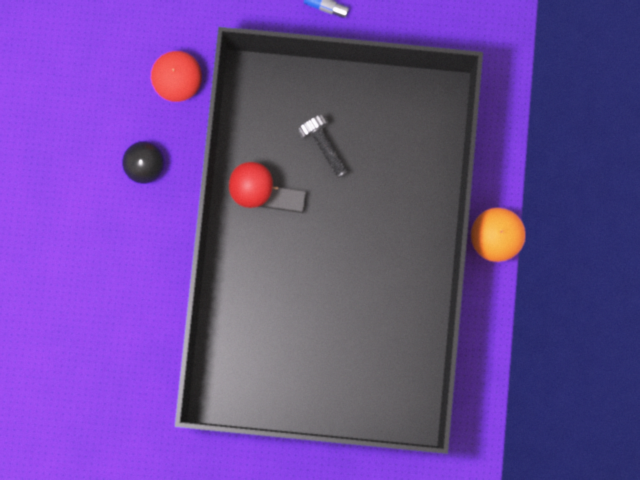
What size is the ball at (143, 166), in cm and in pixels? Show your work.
Physical size ~ 6.4 cm
Opposite edges: (143, 141), (143, 183)
Apparent size = 183 - 141 = 42 px
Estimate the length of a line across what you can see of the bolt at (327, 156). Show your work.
Physical size ~ 9.9 cm
Opposite edges: (310, 120), (338, 177)
Apparent size = sqrt((338 - 310)**2 + (177 - 120)**2) = 64 px
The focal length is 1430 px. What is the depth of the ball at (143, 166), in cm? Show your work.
Depth = focal length * physical size / apparent size = 1430 * 6.4 / 42 = 217.9 cm
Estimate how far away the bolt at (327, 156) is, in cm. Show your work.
Depth = focal length * physical size / apparent size = 1430 * 9.9 / 64 = 221.2 cm
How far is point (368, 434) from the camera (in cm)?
220.2
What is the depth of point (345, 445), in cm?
220.4
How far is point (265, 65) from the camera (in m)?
2.265
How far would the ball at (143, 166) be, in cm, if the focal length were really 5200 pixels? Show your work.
Depth = focal length * physical size / apparent size = 5200 * 6.4 / 42 = 792.4 cm
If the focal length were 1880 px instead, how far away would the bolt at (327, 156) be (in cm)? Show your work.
Depth = focal length * physical size / apparent size = 1880 * 9.9 / 64 = 290.8 cm
